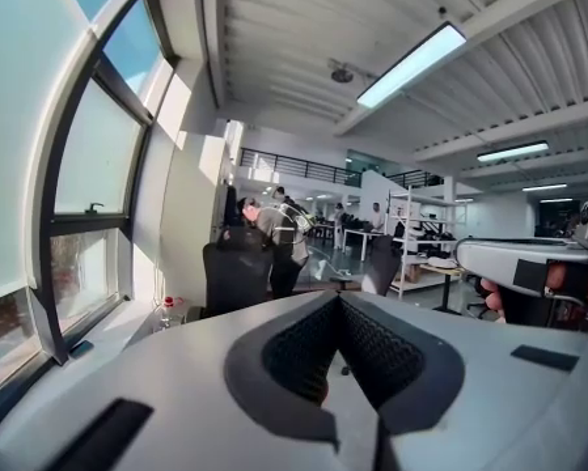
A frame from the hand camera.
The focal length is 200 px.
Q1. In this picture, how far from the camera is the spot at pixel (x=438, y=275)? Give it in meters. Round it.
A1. 3.55 meters.

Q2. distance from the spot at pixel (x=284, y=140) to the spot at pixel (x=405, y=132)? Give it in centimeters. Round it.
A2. Roughly 319 centimeters in a straight line.

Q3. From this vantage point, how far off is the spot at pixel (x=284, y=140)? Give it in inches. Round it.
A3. About 192 inches from the camera.

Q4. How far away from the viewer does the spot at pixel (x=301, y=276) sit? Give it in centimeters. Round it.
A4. That's 337 centimeters.

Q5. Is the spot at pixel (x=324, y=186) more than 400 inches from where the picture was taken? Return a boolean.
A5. False

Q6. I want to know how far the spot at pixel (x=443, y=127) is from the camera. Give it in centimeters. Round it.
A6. About 215 centimeters.

